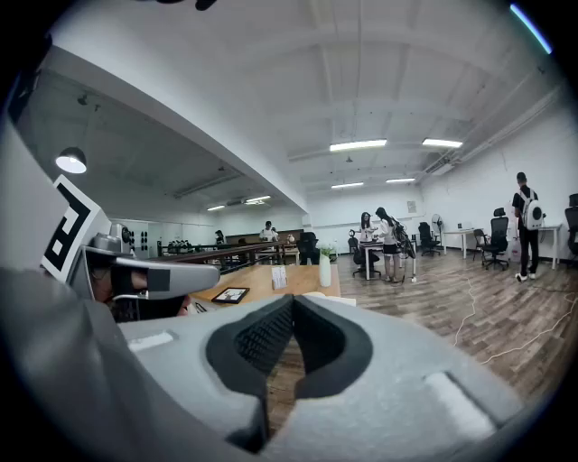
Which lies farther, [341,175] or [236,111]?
[341,175]

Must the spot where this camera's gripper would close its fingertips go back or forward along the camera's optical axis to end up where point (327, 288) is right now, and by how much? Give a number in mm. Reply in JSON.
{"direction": "forward", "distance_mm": 661}

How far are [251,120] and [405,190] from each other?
6.506 meters

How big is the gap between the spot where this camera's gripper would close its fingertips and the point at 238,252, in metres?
1.634

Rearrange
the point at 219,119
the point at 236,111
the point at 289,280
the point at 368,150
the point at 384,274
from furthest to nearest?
the point at 368,150
the point at 384,274
the point at 236,111
the point at 219,119
the point at 289,280

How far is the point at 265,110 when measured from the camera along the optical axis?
7.634ft

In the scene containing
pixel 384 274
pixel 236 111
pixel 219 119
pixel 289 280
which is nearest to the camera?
pixel 289 280

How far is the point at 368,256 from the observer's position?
2709 mm

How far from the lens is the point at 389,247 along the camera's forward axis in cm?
238.8

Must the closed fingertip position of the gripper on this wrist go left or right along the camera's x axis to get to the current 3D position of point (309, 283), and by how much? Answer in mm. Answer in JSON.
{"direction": "right", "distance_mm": 122}

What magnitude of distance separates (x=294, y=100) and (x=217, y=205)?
556.7 cm

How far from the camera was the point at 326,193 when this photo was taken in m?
6.173

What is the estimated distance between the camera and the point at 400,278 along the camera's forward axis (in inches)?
89.98

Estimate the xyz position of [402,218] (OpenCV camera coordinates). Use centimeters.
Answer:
(479.0, -36.9, 500.4)

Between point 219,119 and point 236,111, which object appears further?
point 236,111

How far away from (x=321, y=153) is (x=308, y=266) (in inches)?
143.43

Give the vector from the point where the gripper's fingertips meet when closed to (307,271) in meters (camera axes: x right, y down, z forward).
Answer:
(0.148, 0.355, 1.122)

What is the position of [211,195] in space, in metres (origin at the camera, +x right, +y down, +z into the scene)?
(-3.769, -1.497, 5.762)

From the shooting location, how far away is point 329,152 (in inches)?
147.95

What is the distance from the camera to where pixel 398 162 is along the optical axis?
416.0 cm

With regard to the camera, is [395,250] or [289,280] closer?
[289,280]

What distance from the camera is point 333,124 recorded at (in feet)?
9.169

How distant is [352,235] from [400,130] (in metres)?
3.250

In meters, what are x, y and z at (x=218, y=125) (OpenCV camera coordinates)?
(-0.902, -1.234, 1.312)

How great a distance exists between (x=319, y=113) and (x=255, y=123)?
1.457m

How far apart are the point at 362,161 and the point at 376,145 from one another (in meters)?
2.172

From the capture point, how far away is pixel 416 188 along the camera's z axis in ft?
15.611
